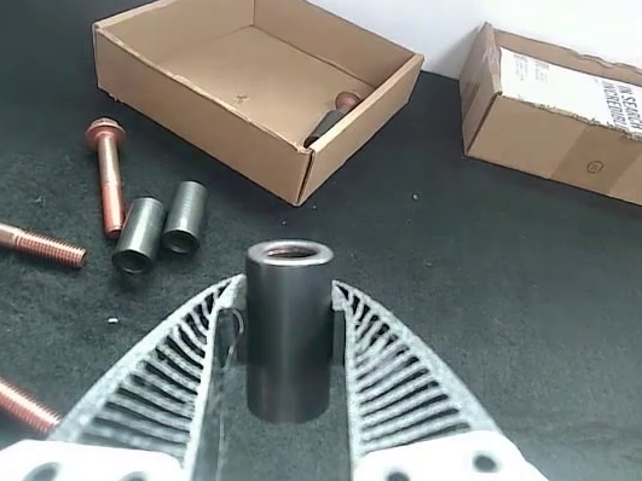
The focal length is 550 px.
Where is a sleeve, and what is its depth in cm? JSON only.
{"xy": [289, 336], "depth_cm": 11.7}
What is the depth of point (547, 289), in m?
0.297
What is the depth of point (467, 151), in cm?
36.8
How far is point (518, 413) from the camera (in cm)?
24.0
